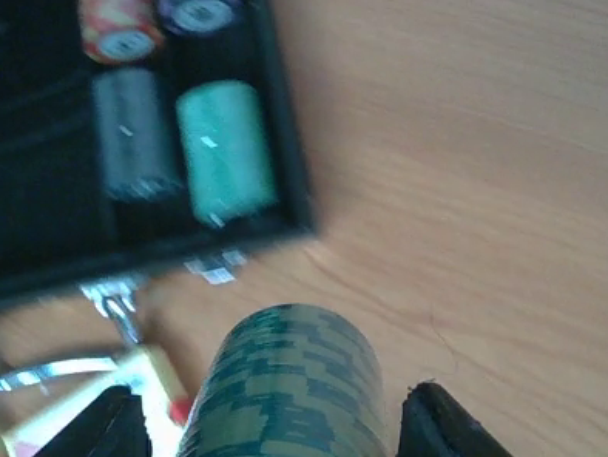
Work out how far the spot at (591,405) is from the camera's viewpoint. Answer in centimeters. 25.8
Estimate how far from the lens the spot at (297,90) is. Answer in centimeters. 30.4
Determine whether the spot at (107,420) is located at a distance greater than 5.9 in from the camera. No
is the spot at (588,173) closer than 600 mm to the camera Yes
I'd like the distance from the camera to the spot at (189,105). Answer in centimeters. 27.1
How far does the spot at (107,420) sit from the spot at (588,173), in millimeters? 248
